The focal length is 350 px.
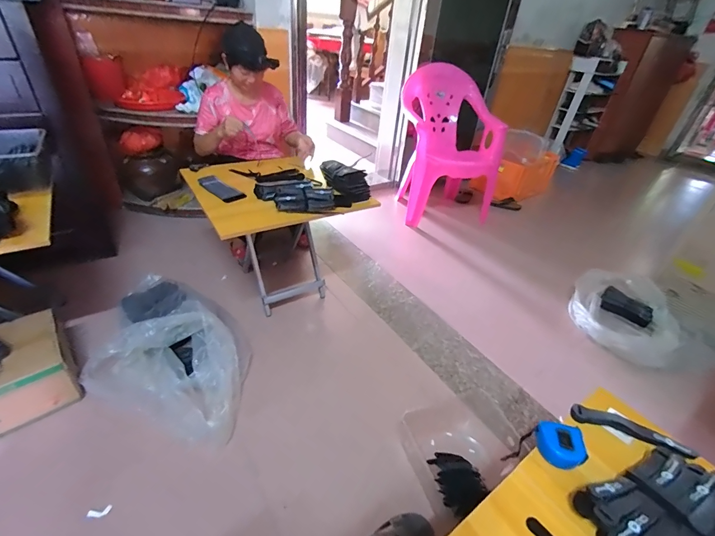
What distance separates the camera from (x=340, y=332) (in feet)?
5.077

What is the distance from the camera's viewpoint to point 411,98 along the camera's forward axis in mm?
2263

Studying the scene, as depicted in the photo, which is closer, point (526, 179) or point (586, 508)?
point (586, 508)

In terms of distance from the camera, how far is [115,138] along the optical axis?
1.834m

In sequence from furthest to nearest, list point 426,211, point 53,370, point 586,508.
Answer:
1. point 426,211
2. point 53,370
3. point 586,508

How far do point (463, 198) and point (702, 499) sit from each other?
7.718ft

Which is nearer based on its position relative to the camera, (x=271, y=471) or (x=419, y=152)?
(x=271, y=471)

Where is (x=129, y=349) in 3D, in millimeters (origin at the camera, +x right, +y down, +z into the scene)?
(-751, 267, 1147)

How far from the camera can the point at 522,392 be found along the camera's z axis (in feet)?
4.177

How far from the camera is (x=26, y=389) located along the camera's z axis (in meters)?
0.969

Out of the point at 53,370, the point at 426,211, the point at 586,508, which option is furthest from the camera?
the point at 426,211

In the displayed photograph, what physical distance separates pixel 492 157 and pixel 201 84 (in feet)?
5.574

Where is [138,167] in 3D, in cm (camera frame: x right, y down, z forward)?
(-122.8, -56.3, 196.0)

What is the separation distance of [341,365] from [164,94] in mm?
1823

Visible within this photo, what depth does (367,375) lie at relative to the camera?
1420mm

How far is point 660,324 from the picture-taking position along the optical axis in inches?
65.01

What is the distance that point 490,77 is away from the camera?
97.11 inches

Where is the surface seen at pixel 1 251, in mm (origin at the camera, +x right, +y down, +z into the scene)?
(-929, -43, 910)

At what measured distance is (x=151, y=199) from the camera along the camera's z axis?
2.151 m

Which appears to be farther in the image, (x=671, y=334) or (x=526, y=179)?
(x=526, y=179)

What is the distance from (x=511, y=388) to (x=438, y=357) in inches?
11.04

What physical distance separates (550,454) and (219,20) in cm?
205.8

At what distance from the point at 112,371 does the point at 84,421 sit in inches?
6.10
